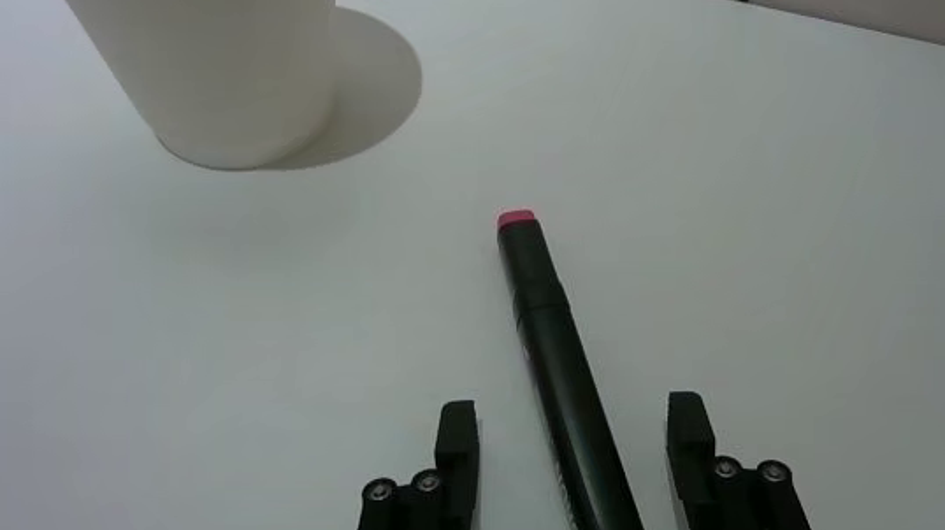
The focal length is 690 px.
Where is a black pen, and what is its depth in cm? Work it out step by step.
Position in the image: (594, 483)
Edge pixels: (539, 400), (594, 382)
Apparent size = √((594 − 539)² + (400 − 382)²) = 58 px
Physical size ≈ 1.5 cm
Depth = focal length × physical size / apparent size = 690 × 1.5 / 58 = 17.8 cm
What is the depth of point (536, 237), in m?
0.211
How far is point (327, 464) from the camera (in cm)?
17.9
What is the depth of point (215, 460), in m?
0.177
